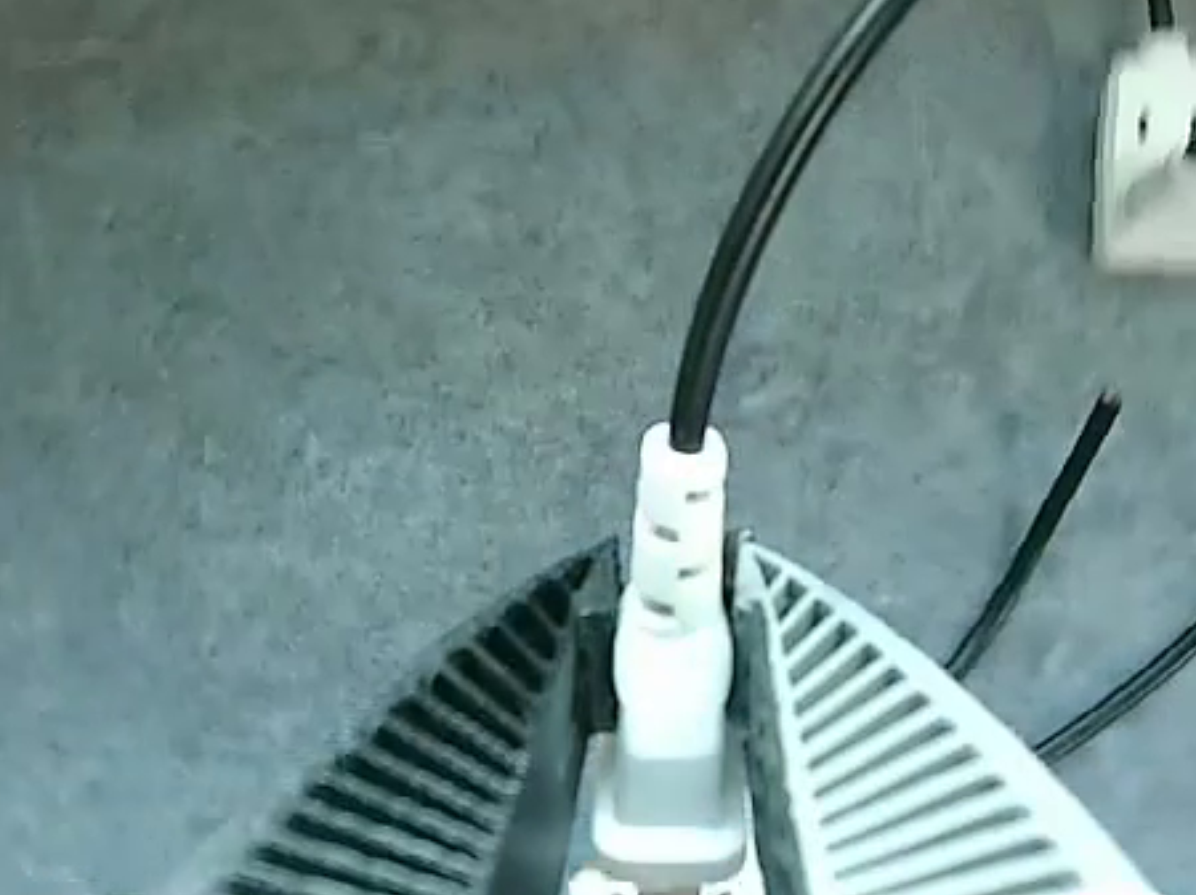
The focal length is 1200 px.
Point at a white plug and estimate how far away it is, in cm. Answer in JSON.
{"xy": [1160, 200], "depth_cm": 29.1}
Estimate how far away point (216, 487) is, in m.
0.33
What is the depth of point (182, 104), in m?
0.36
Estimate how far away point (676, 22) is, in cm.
33.6
